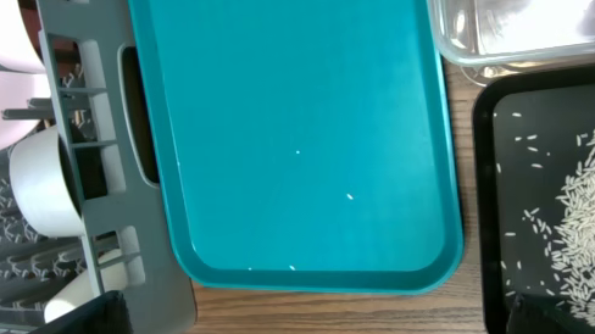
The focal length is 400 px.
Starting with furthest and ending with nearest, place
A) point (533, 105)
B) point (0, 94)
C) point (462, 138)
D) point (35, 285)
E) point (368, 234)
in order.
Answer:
point (35, 285), point (0, 94), point (368, 234), point (462, 138), point (533, 105)

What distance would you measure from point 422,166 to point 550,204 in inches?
3.60

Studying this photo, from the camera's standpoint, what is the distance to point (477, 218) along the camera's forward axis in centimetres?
28.7

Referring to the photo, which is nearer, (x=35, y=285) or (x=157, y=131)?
(x=157, y=131)

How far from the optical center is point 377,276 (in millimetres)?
335

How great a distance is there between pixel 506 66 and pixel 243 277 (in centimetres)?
30.5

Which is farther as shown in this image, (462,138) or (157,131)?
(157,131)

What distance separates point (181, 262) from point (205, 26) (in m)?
0.248

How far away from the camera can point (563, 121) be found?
25.4 centimetres

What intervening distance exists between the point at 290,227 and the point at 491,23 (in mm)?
236

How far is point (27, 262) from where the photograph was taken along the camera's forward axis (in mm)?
544

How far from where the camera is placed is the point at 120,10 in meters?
0.420

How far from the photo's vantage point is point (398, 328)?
33.4 cm

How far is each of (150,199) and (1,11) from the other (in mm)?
208

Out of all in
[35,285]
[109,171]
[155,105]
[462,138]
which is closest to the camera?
[462,138]

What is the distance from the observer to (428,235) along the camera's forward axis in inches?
12.18

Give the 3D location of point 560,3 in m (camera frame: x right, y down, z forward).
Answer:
(0.170, -0.106, 0.246)

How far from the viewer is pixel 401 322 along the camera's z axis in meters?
0.332

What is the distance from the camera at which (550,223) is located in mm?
264

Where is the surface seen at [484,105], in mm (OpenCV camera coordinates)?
(133, -44, 275)

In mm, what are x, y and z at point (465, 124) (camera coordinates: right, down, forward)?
(123, -31, 284)

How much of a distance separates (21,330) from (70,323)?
0.576 m

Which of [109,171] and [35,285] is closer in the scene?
[109,171]
